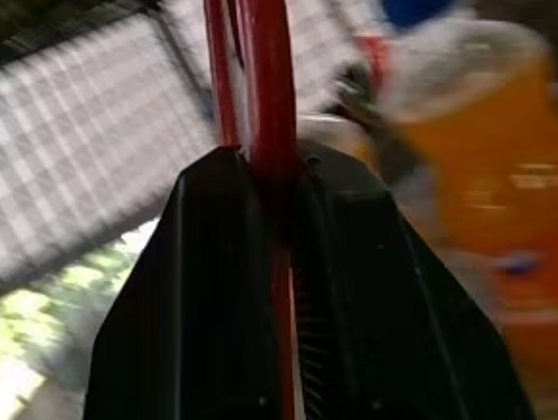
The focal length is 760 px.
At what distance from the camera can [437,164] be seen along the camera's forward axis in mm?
273

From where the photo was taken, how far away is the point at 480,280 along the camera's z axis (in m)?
0.295

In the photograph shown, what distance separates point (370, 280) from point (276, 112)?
0.078 ft

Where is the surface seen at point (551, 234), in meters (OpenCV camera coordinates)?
(0.093, 0.007, 0.275)

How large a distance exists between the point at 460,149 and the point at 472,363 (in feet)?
0.669

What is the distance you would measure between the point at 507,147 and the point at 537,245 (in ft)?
0.127

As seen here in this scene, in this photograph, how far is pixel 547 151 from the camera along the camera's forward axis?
266 mm

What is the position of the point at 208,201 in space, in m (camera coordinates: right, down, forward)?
(-0.007, -0.001, 0.081)

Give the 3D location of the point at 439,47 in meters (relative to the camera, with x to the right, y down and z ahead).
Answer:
(0.056, -0.057, 0.265)

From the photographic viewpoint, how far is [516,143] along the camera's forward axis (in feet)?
0.862

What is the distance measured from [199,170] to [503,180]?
20.2cm

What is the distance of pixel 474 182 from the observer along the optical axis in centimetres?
27.2

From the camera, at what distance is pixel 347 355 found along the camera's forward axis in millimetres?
66

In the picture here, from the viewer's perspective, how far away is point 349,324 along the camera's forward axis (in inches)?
2.69

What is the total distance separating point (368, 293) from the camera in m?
0.071

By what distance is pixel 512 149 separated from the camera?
264 millimetres
